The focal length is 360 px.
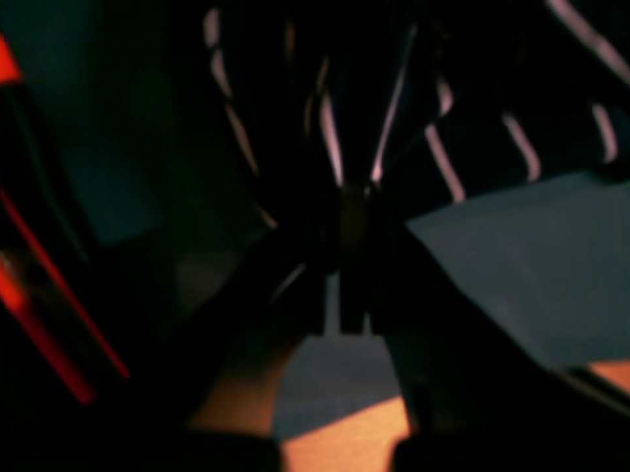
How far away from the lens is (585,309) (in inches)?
6.02

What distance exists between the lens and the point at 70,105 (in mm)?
112

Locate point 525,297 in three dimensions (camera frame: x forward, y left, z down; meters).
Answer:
(0.149, -0.093, 0.027)

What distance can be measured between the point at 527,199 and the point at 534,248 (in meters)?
0.02

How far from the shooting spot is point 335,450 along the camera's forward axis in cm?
15.8

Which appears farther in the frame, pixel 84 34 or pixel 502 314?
pixel 502 314

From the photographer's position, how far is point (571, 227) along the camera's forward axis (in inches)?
5.64

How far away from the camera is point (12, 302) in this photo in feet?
0.35

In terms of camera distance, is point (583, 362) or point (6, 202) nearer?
point (6, 202)

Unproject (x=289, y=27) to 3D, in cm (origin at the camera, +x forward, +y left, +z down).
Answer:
(10.4, 0.7, -6.0)

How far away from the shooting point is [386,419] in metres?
0.16

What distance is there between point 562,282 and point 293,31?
14.8cm

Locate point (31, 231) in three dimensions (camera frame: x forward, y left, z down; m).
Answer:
(0.107, 0.079, -0.001)

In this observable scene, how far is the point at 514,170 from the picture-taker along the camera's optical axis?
0.413 ft

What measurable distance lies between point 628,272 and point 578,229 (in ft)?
0.12

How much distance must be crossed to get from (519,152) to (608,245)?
0.230ft

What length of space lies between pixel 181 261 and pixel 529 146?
13.1cm

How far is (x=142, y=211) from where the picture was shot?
121 millimetres

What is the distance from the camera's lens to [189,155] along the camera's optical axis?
0.12m

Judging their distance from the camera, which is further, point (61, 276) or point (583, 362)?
point (583, 362)
